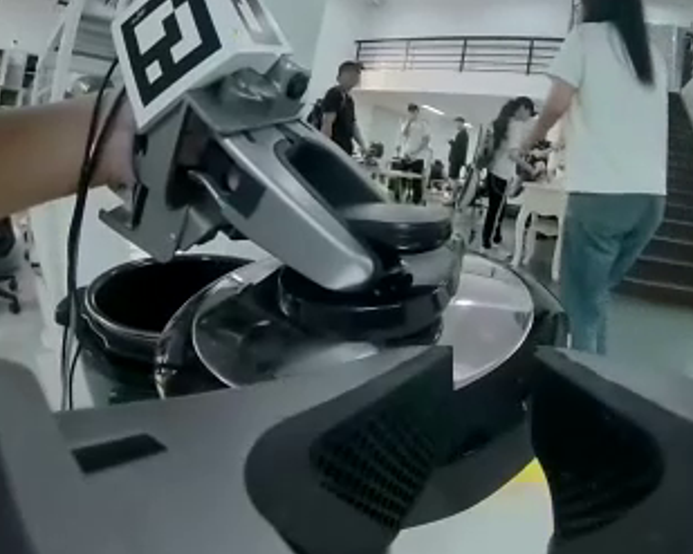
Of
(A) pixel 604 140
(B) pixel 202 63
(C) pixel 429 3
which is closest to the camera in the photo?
(B) pixel 202 63

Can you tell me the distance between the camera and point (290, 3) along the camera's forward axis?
921mm

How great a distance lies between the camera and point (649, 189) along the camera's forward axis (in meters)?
0.69

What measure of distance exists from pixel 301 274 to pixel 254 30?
133mm

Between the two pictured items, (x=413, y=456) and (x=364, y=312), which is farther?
(x=364, y=312)

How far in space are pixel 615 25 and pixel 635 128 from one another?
340 mm

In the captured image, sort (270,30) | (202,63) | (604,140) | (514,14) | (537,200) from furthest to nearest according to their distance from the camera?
(514,14), (537,200), (604,140), (270,30), (202,63)

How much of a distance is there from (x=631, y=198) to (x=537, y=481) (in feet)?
2.70

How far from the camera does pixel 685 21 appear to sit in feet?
9.35

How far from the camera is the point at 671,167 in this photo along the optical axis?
7.980 feet

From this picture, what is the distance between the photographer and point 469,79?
589.2 centimetres

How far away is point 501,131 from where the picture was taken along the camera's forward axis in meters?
2.60

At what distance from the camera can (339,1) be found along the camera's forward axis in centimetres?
639.8

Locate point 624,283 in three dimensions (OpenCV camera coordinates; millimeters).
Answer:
(2000, 170, 1988)

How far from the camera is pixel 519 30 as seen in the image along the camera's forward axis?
496.9 cm

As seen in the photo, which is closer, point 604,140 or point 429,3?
point 604,140

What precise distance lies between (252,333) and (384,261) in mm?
85

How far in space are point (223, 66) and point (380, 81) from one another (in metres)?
8.17

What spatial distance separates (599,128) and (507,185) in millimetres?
2120

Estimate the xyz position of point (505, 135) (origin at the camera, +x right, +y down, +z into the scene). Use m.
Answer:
(1.349, -1.233, 2.585)

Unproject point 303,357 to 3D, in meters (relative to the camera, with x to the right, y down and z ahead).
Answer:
(-0.022, 0.040, 0.183)

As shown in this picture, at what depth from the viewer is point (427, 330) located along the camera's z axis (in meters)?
0.18

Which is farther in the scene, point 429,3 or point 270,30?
point 429,3
